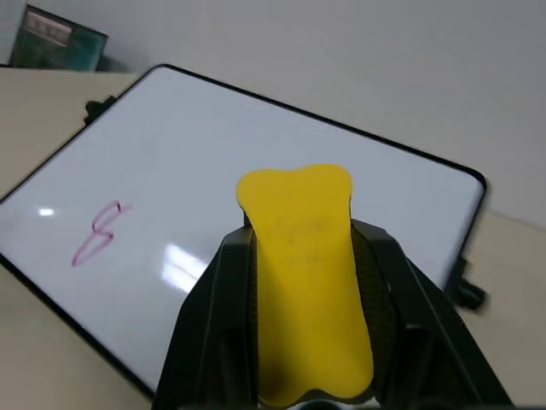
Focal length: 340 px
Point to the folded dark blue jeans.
No folded dark blue jeans in view, so I can't say.
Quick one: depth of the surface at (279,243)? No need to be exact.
4 in
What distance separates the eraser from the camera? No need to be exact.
4 in
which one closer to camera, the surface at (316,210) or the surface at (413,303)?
the surface at (413,303)
